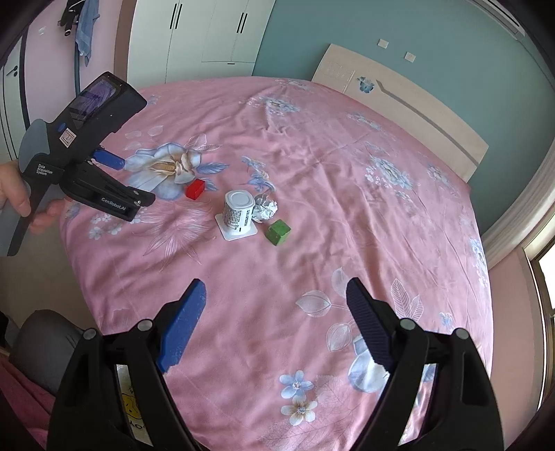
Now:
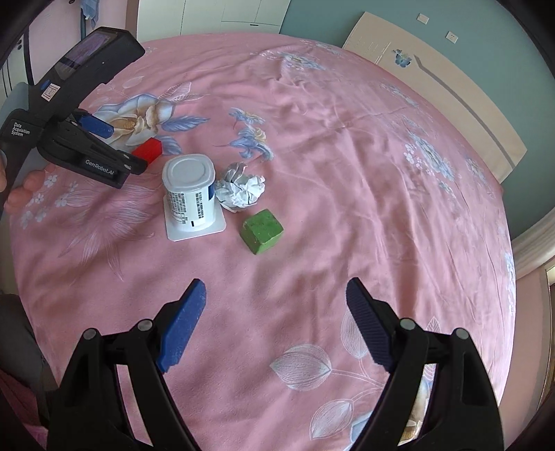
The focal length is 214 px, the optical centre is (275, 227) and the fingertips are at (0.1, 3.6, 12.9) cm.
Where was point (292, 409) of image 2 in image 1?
[314, 329]
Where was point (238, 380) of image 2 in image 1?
[279, 312]
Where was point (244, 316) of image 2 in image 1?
[276, 277]
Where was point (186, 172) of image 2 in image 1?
[239, 199]
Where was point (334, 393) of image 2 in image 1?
[336, 319]
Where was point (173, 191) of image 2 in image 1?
[235, 209]
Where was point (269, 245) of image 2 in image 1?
[284, 238]
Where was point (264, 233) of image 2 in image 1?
[281, 231]
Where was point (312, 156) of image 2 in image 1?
[298, 186]
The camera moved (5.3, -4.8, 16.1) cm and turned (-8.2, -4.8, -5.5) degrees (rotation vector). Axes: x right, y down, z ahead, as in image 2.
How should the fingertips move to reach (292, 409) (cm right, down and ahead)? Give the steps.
Same point in image 1: (314, 329)
Lens distortion: too large to triangulate
Depth ≈ 13.7 cm
Right of the camera ≈ 1.6 cm
Down from the camera ≈ 16.2 cm
Offset = (right, down, depth) − fingertips = (1.6, 16.2, 13.7) − (0.1, 3.6, 12.9) = (1.5, 12.6, 0.8) cm
Would closing now pinch that exact spot? no
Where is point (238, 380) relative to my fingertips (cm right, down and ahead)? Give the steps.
Same point in image 1: (279, 312)
Lens distortion: too large to triangulate
Depth ≈ 14.5 cm
Right of the camera ≈ -3.2 cm
Down from the camera ≈ 13.0 cm
Offset = (right, down, depth) − fingertips = (-3.2, 13.0, 14.5) − (0.1, 3.6, 12.9) = (-3.3, 9.4, 1.6) cm
Would closing now pinch that exact spot? no
